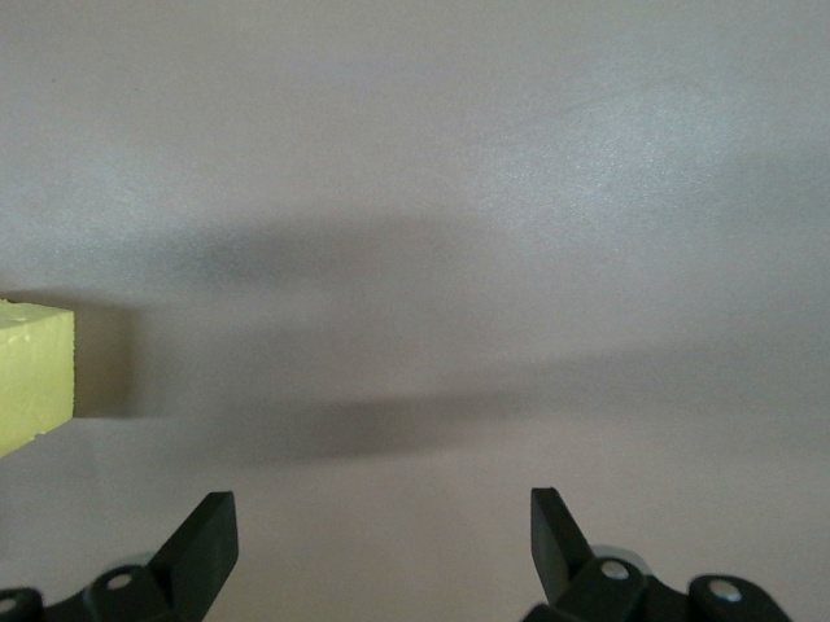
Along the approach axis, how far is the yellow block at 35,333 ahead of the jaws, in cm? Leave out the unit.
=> 7.1
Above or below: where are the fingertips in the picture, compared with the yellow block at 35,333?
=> below
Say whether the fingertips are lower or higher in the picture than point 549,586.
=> higher
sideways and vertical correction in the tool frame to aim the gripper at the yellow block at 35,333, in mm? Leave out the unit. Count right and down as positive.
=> [-164, -43]
